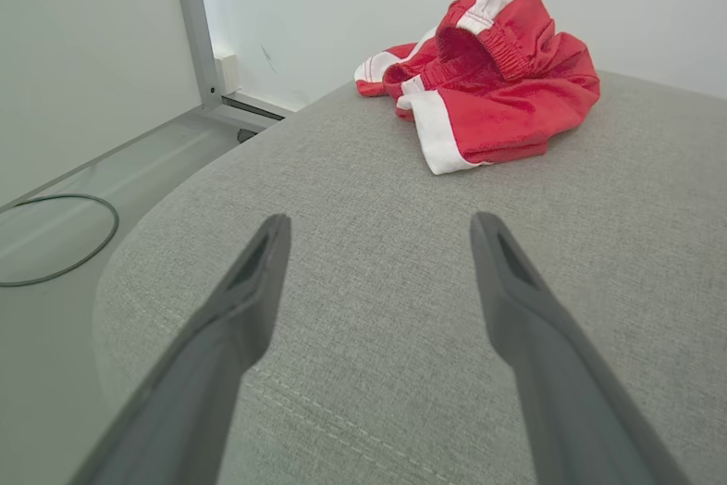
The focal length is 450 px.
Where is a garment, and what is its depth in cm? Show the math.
Location: (496, 82)
Endpoints: (440, 22), (531, 156)
Apparent size = sqrt((531 - 440)**2 + (156 - 22)**2) = 162 px
True size ~ 11.8 cm
Depth = focal length * true size / apparent size = 450 * 11.8 / 162 = 32.8 cm
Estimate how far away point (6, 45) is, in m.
0.60
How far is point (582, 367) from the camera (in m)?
0.07
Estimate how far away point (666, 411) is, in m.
0.19
